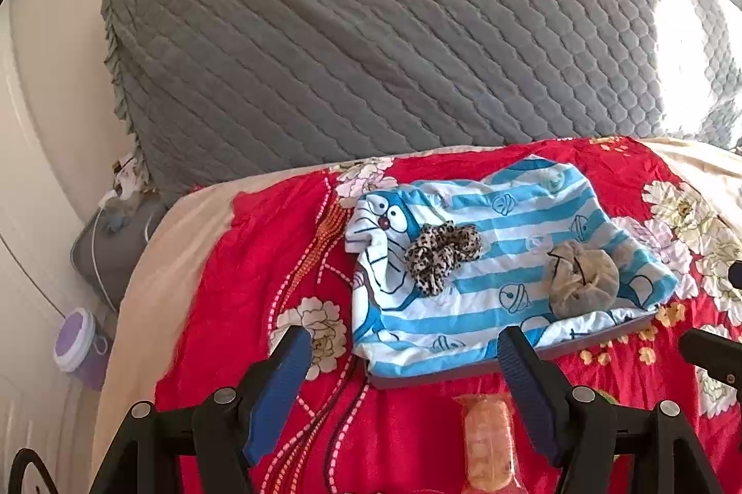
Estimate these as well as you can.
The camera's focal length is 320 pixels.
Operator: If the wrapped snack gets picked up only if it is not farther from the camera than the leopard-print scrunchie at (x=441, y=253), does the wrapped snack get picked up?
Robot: yes
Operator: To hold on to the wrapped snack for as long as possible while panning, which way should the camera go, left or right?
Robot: right
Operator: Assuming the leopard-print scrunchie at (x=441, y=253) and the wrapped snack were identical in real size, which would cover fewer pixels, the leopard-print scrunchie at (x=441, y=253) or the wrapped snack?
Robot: the leopard-print scrunchie
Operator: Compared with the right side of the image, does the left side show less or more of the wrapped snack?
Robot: less
